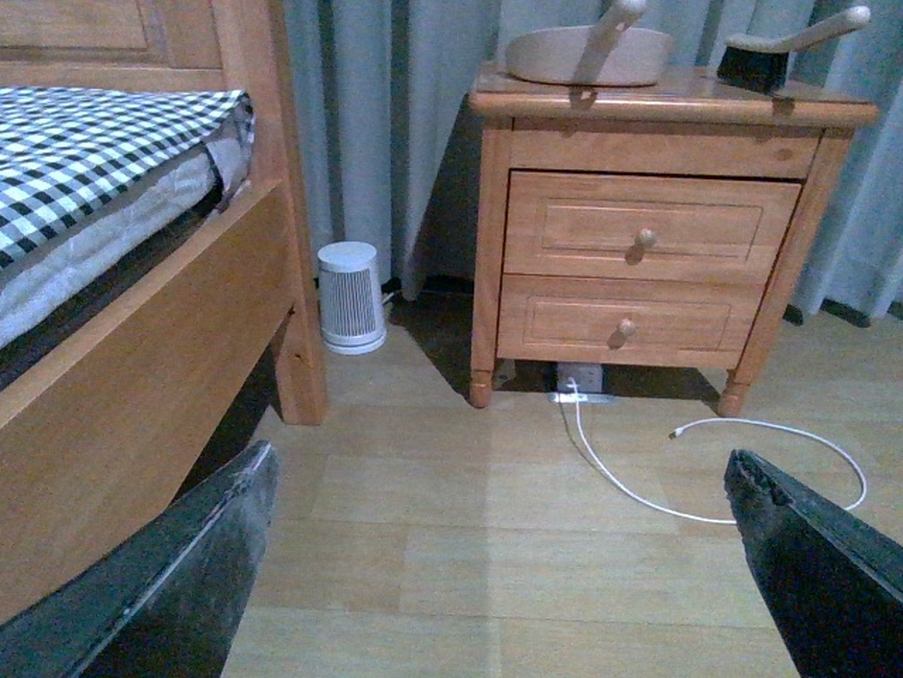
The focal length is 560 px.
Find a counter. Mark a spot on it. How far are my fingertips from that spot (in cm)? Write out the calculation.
Where the fingertips would meet: at (499, 465), depth ≈ 10.2 cm
Counter: at (663, 154), depth ≈ 69.9 cm
Forward = object depth − fingertip depth = 69.9 − 10.2 = 59.7 cm
Right of the fingertips ≈ 25.8 cm
Down from the fingertips ≈ -26.0 cm
Distance = √(forward² + right² + down²) = √(59.7² + 25.8² + (-26.0)²) = 70.0 cm
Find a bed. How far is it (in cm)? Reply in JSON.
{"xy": [143, 367], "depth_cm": 41.3}
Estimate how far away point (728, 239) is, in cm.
75.7
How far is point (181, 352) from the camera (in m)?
0.462
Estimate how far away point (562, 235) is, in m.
0.773
